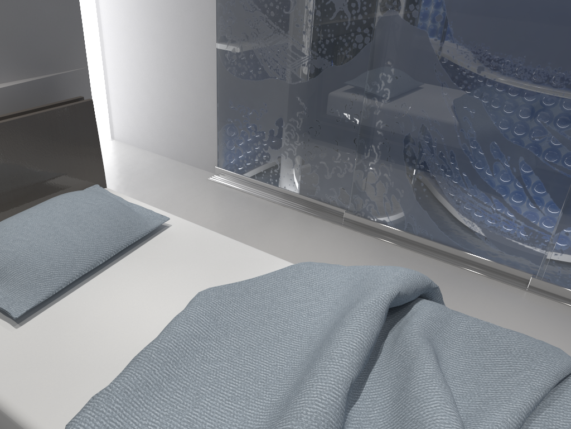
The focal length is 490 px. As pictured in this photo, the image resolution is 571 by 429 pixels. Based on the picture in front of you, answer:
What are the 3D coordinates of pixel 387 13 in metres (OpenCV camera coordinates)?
(0.50, -0.98, 2.41)

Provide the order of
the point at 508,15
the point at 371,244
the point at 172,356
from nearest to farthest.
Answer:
the point at 172,356 → the point at 508,15 → the point at 371,244

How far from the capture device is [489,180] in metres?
2.46

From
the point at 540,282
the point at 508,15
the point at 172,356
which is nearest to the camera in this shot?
the point at 172,356

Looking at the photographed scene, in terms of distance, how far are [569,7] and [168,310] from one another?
1967mm

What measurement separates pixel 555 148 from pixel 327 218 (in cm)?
130

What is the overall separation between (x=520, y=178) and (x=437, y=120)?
483 mm

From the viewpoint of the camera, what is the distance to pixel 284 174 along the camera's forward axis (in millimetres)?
3163

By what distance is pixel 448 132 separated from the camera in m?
2.48

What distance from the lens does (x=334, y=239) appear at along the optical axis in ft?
9.32

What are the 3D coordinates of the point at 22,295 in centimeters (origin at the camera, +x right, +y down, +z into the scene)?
(-81, 25, 153)

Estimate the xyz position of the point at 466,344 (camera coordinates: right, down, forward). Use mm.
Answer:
(541, 388, 1479)

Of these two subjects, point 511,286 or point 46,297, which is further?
point 511,286

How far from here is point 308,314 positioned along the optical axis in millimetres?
1567

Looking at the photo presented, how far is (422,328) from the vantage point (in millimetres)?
1460

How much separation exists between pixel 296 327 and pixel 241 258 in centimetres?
45

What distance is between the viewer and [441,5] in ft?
7.45

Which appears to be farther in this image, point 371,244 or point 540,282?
point 371,244

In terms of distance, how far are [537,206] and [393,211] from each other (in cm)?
74

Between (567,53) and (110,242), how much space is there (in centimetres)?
200

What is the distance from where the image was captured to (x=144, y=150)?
383 centimetres

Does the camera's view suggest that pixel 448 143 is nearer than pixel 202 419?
No

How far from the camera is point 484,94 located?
2.32 meters
